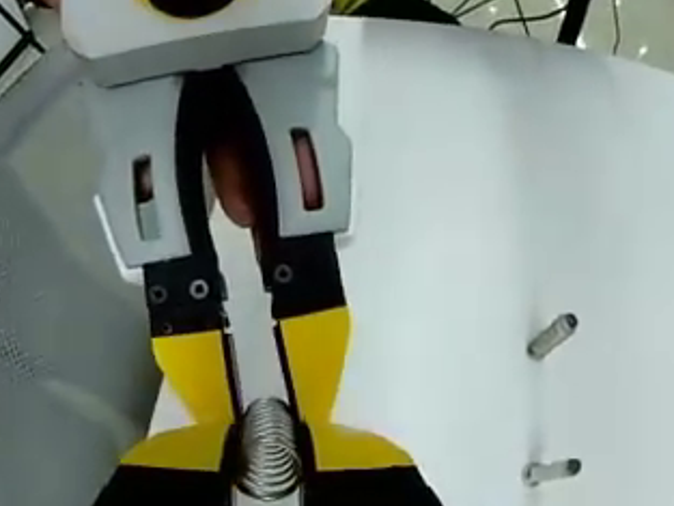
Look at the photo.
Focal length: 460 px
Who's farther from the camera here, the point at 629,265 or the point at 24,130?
the point at 629,265
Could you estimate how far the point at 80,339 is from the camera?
31.8 cm
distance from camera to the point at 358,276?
34.7 cm
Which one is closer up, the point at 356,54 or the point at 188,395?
the point at 188,395
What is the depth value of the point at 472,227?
37.2 cm
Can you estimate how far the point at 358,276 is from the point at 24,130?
26.6 cm
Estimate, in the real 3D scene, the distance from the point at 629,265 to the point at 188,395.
38.8 cm
